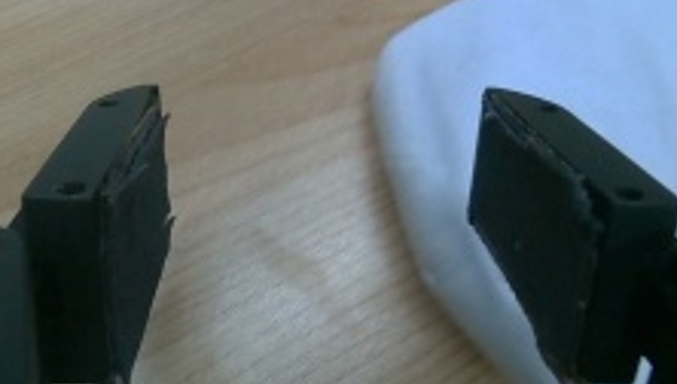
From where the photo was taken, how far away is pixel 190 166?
132 millimetres

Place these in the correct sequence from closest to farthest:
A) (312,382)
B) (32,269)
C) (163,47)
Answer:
(32,269), (312,382), (163,47)

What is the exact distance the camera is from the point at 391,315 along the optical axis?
124 mm

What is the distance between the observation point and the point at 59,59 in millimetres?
139

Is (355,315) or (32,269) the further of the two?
(355,315)

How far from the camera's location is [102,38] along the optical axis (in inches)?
5.60

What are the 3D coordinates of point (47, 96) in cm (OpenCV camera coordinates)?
(-6.2, -2.0, 13.5)

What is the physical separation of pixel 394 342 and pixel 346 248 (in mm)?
20

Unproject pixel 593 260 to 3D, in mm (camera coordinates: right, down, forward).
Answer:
(30, 8, 81)

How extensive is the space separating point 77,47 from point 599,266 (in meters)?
0.114

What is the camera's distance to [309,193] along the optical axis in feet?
0.434

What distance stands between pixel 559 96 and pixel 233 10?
7.4 centimetres

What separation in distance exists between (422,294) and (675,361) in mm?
53

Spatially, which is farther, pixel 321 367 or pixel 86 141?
pixel 321 367

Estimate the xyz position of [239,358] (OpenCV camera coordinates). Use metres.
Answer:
(-0.018, 0.029, 0.118)

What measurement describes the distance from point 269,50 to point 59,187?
3.13 inches

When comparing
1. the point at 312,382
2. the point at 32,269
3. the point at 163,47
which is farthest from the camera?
the point at 163,47

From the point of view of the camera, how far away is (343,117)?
0.140 m

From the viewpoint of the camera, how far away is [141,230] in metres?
0.090

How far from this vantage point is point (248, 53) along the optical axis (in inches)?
5.68

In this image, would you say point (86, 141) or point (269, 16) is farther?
point (269, 16)

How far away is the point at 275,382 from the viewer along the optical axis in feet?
0.385

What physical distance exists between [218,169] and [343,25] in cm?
4.5
